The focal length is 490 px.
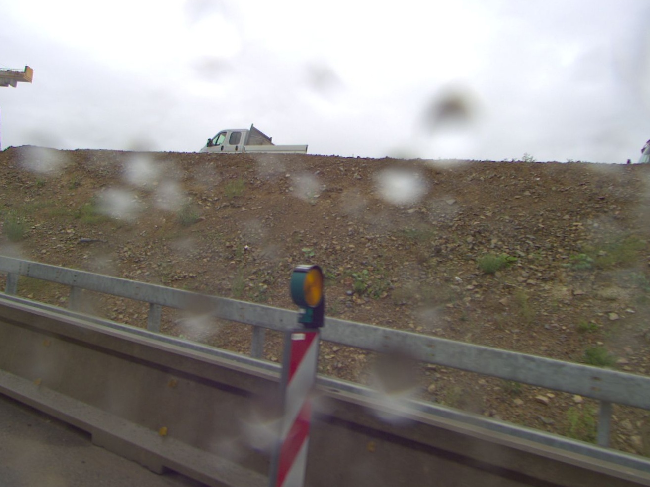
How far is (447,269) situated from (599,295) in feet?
8.25

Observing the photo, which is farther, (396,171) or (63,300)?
(396,171)

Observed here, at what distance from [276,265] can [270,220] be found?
233 centimetres

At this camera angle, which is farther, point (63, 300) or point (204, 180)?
point (204, 180)

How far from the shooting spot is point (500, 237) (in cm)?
1045

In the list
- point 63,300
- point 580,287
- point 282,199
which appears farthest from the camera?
point 282,199

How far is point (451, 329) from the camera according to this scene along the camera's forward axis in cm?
768

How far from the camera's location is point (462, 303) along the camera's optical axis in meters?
8.40

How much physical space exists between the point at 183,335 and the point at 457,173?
28.5 ft

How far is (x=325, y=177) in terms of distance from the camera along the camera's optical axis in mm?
14523

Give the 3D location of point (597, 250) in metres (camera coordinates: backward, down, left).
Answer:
(-9.59, 0.14, -5.12)

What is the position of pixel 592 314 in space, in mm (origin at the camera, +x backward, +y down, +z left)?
(-7809, 1063, -4116)

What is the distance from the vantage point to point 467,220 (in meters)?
11.2

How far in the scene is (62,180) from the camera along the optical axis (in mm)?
17792

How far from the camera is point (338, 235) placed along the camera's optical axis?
11.3m

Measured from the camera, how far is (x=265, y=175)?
50.1 feet

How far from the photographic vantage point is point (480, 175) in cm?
1314

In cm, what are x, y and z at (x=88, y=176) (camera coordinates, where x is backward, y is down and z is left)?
(-1790, -242, 883)

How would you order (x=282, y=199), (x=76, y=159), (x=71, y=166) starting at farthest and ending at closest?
(x=76, y=159), (x=71, y=166), (x=282, y=199)

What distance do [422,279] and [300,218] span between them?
13.5 feet

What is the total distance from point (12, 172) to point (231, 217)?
12.7 metres

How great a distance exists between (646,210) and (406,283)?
5417 millimetres
